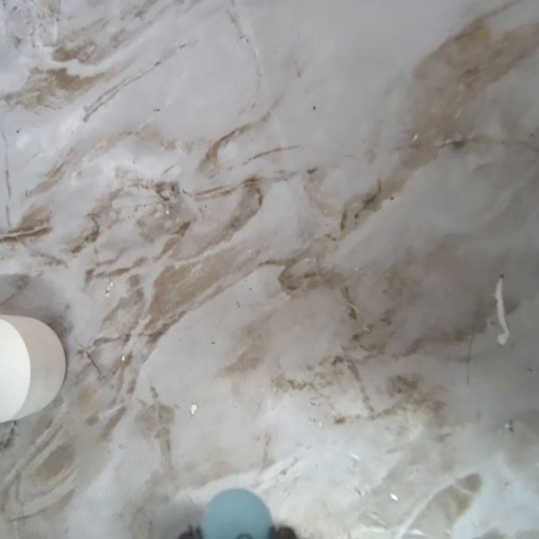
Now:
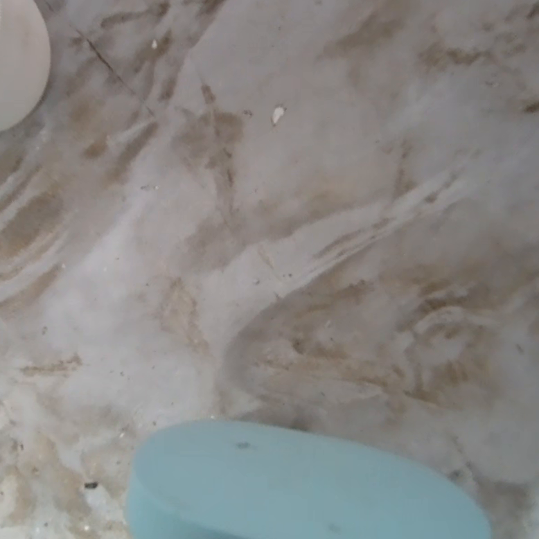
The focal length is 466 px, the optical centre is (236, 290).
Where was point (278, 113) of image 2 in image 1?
[194, 408]
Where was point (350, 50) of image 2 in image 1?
[233, 374]
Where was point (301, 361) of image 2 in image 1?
out of view
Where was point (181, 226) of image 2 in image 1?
[141, 473]
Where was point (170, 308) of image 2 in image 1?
[137, 525]
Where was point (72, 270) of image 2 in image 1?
[81, 494]
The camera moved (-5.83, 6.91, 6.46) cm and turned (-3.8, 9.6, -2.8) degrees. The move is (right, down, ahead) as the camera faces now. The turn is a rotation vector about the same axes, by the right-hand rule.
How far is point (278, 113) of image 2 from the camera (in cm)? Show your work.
In image 1: (194, 408)
Lens distortion: small, but non-square pixels can throw off triangulation
Depth by eye ~ 11.2 cm
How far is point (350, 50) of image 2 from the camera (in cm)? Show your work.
In image 1: (233, 374)
Lens distortion: small, but non-square pixels can throw off triangulation
Depth by eye ~ 10.9 cm
